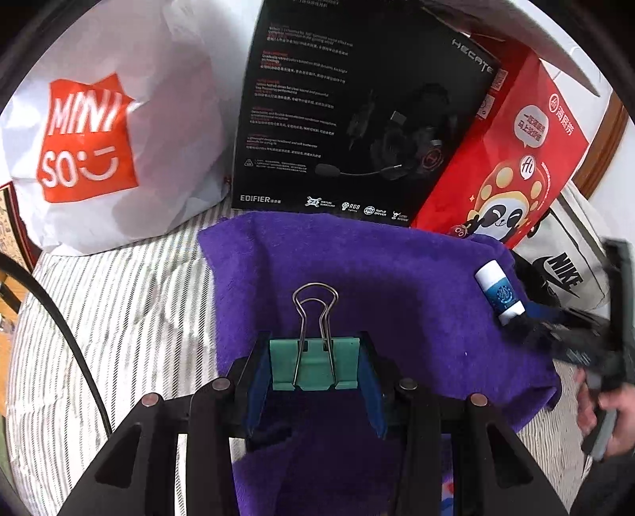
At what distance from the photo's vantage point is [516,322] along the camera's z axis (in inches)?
7.97

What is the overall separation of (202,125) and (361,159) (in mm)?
138

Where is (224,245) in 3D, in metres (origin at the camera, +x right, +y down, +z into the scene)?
(-0.061, -0.021, 0.160)

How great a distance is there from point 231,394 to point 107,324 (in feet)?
0.46

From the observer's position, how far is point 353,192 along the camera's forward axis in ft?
0.75

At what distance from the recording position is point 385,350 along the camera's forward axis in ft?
0.57

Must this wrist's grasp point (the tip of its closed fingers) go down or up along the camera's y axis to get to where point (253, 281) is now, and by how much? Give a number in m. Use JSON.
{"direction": "up", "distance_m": 0.031}

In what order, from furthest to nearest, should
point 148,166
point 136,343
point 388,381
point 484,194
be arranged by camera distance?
point 484,194
point 136,343
point 148,166
point 388,381

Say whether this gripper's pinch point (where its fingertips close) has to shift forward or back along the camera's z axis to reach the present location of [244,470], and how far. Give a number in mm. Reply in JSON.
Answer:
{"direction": "back", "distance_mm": 48}

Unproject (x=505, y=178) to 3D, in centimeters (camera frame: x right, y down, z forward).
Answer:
(22.2, -11.2, 19.9)

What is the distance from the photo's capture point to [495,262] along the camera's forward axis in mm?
235

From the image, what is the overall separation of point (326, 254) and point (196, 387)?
142mm

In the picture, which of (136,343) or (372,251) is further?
(372,251)

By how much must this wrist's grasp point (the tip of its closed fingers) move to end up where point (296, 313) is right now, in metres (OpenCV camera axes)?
(-0.012, -0.007, 0.044)

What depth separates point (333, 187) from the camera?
222 mm

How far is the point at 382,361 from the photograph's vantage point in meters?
0.09

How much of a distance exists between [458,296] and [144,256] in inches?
12.26

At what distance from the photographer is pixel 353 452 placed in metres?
0.12

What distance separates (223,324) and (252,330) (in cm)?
1.7

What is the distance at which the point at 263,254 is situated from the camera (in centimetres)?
17.4

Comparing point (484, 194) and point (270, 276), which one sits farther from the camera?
point (484, 194)

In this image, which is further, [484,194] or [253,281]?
[484,194]

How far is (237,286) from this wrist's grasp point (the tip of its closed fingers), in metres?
0.06

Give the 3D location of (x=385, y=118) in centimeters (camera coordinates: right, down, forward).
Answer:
(6.0, -13.2, 16.7)

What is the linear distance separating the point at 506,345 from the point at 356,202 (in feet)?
0.79

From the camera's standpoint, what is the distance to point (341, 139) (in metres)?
0.18

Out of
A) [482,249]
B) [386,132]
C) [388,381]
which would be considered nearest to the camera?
[388,381]
